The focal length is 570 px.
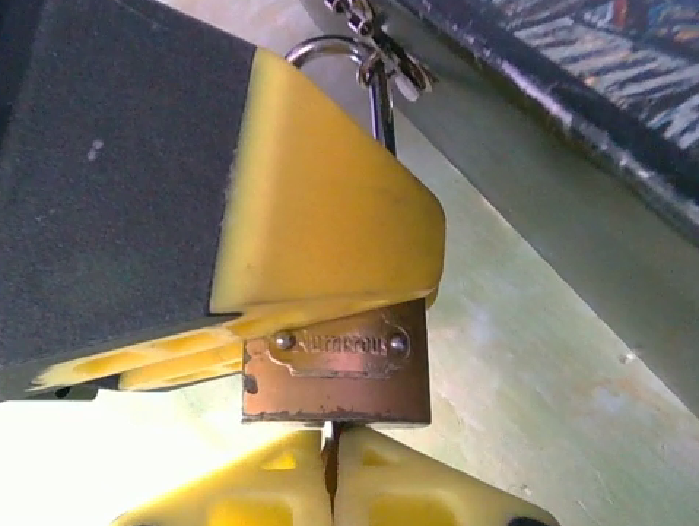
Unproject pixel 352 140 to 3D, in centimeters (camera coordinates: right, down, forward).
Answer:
(0.0, -1.7, 7.7)

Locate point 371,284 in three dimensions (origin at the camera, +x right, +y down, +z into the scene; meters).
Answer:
(0.003, 0.003, 0.077)

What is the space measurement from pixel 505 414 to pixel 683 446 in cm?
3.4

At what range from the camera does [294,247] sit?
0.070 meters

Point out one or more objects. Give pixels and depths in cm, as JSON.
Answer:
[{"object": "key", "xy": [327, 433], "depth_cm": 9.0}, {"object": "padlock", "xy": [339, 360], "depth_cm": 8.5}]

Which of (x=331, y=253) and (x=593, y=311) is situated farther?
(x=593, y=311)

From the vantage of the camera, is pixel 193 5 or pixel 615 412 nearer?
pixel 615 412

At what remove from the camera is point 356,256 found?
0.076m

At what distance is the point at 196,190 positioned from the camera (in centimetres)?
6.7

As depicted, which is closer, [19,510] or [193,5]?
[19,510]

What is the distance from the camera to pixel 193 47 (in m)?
0.071

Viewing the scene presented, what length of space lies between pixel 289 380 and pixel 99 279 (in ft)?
0.104

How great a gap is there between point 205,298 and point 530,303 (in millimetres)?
96

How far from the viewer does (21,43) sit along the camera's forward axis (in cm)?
8.0

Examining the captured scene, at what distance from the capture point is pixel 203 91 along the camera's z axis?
70 millimetres

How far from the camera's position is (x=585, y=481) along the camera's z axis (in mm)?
120

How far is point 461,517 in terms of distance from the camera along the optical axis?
2.65 inches

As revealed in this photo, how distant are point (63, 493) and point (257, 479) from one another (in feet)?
0.472
